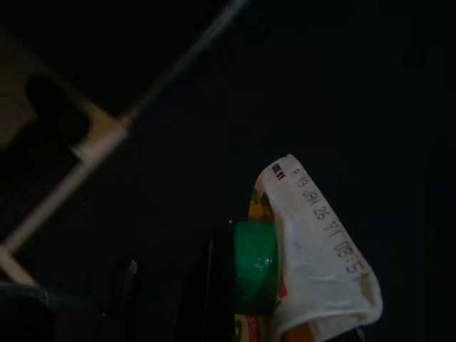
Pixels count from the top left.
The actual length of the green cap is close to 2.8cm.
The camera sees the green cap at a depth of 9.2cm.
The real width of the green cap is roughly 1.3cm.
